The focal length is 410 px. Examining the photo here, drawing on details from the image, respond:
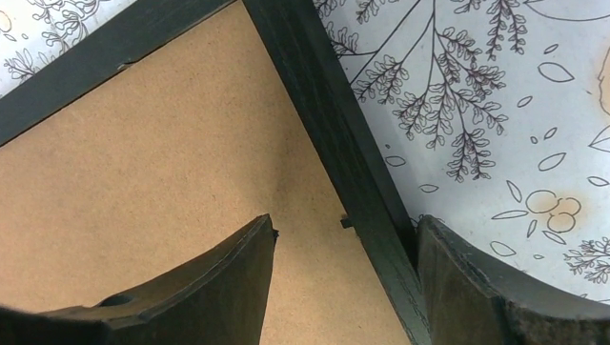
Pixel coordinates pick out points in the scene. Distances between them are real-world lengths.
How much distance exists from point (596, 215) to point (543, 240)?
1.8 cm

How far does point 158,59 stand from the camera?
162mm

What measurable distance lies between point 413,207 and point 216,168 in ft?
0.264

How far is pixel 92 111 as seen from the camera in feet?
0.616

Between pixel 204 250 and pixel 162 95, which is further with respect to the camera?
pixel 204 250

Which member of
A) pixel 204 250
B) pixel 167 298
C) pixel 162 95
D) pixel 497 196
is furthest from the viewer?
pixel 204 250

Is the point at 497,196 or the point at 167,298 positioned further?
the point at 497,196

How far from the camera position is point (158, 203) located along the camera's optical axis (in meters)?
0.195

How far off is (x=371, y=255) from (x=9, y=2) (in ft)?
0.601

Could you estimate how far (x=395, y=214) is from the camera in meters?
0.145

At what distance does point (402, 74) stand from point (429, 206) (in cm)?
4.8

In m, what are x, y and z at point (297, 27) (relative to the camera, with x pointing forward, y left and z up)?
(0.130, 0.002, 0.046)

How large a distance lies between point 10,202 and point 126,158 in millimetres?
100

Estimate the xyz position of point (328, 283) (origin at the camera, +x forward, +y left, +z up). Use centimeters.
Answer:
(17.4, -1.0, -4.7)

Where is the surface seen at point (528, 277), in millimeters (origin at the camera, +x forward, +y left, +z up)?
(85, -49, -23)

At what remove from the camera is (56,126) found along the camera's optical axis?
201 millimetres

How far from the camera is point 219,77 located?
0.154 m

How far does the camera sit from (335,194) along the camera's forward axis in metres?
0.154

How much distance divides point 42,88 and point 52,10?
0.035m

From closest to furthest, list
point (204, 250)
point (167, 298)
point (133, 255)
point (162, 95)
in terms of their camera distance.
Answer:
1. point (167, 298)
2. point (162, 95)
3. point (204, 250)
4. point (133, 255)

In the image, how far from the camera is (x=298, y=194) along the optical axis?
161mm

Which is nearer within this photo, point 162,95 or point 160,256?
point 162,95

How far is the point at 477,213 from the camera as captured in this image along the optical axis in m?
0.138
